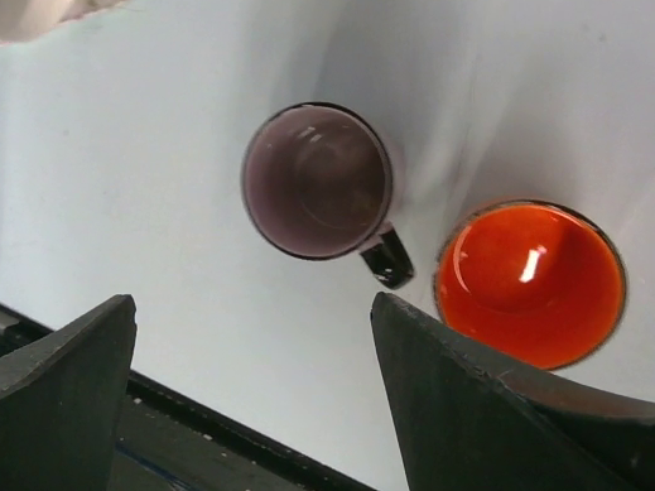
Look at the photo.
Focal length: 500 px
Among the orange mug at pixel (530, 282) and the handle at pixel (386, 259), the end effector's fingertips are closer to the handle.
